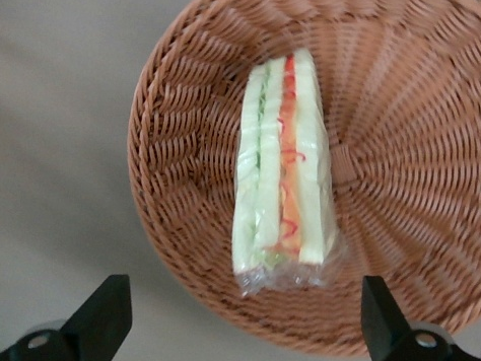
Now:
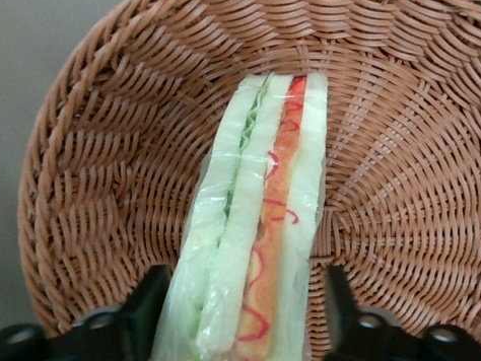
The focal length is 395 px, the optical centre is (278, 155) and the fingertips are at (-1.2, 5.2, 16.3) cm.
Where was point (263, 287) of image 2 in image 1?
[289, 205]
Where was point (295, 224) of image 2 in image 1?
[304, 161]
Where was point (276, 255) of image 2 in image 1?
[293, 183]
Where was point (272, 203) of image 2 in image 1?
[286, 152]
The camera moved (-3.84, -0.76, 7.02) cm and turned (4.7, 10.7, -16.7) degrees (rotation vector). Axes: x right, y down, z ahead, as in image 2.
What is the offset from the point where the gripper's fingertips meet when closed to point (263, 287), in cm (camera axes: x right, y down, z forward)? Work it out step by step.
Same point in image 1: (289, 205)
Lens distortion: small
Corrected for the turn = (289, 205) rotated by (-4.7, -10.7, 16.7) degrees = (195, 229)
Shift in x = 195 - 263 = -68 px
Pixels from centre = 195 - 278 = -83 px
Depth = (focal length * move right - pixels from centre * move ahead) / shift = (395 * (-3.84) - (-83) * 7.02) / (-68) = (-1516.8 - (-582.66)) / (-68) = -934.14 / (-68) = 13.7 cm
Right of the camera = (x - centre x) * depth / focal length = (263 - 278) * 13.7 / 395 = -0.5 cm
Down from the camera = (y - centre y) * depth / focal length = (287 - 155) * 13.7 / 395 = 4.6 cm
Offset = (right, down, depth) - fingertips = (-0.5, 4.6, 13.7) - (-1.2, 5.2, 16.3) = (0.7, -0.6, -2.6) cm
Between the fingers? yes
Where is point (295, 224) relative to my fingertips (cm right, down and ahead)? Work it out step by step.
Same point in image 1: (304, 161)
Lens distortion: small
Corrected for the turn = (304, 161) rotated by (-4.7, -10.7, 16.7) degrees = (223, 190)
Shift in x = 223 - 295 = -72 px
Pixels from centre = 223 - 278 = -55 px
Depth = (focal length * move right - pixels from centre * move ahead) / shift = (395 * (-3.84) - (-55) * 7.02) / (-72) = (-1516.8 - (-386.1)) / (-72) = -1130.7 / (-72) = 15.7 cm
Right of the camera = (x - centre x) * depth / focal length = (295 - 278) * 15.7 / 395 = 0.7 cm
Down from the camera = (y - centre y) * depth / focal length = (224 - 155) * 15.7 / 395 = 2.7 cm
Offset = (right, down, depth) - fingertips = (0.7, 2.7, 15.7) - (-1.2, 5.2, 16.3) = (1.9, -2.5, -0.6) cm
Between the fingers? no
